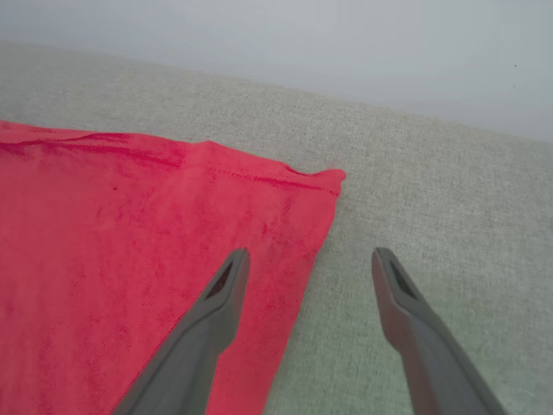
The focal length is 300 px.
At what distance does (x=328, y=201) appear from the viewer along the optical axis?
19.2 centimetres

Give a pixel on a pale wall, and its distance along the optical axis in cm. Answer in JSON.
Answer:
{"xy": [340, 34], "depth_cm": 31.0}

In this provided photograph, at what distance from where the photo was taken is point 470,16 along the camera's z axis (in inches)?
9.99

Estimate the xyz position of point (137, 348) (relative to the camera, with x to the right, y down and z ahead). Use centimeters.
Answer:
(-7.0, 7.1, 16.0)

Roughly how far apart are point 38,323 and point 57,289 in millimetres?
18

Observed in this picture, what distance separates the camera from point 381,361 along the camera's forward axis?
15.2cm

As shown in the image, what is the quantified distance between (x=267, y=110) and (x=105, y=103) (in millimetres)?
126

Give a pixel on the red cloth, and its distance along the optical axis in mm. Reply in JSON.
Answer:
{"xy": [95, 261], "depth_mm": 183}

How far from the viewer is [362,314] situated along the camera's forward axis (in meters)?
0.162

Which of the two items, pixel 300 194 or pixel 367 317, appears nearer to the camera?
pixel 367 317

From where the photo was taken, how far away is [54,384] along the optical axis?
15.4 centimetres

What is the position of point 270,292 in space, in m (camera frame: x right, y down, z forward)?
(-0.003, 0.047, 0.169)

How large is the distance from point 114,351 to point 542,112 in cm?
45.0

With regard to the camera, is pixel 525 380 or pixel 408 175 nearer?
pixel 525 380

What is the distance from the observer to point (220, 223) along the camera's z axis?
0.624 ft

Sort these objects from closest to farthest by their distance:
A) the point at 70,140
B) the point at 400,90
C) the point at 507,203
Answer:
the point at 507,203 < the point at 70,140 < the point at 400,90

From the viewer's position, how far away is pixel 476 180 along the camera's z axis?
0.649 ft

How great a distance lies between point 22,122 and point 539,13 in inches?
16.81

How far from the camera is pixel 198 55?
1.293ft
